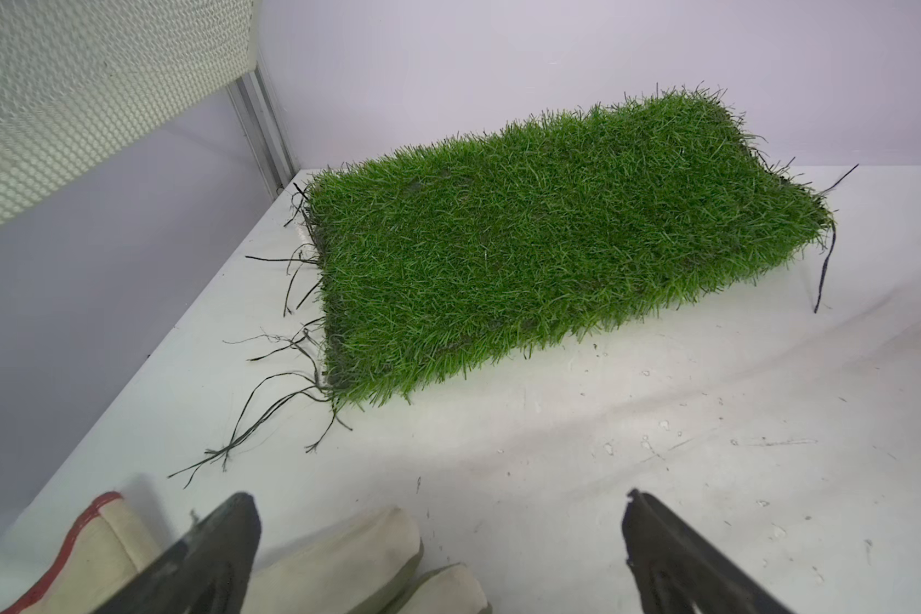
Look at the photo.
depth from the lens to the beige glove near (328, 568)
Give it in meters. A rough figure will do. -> Roughly 0.14 meters.
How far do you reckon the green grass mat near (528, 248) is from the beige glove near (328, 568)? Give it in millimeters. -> Roughly 196 millimeters.
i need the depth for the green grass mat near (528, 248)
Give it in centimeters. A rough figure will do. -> Roughly 25 centimeters.
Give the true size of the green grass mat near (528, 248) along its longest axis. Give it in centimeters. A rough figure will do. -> Roughly 33 centimeters.
